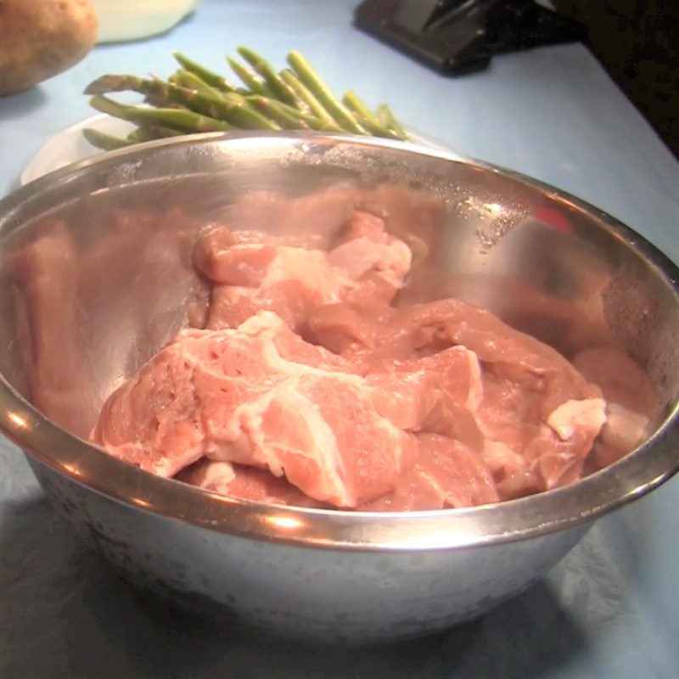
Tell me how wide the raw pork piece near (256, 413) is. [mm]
57 mm
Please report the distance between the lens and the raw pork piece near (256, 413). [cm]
47.0 cm
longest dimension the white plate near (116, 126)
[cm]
21.6 cm
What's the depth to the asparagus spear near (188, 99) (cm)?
64.2 cm
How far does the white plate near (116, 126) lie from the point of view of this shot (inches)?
26.9 in
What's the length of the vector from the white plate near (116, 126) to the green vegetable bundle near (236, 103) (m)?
0.091 m
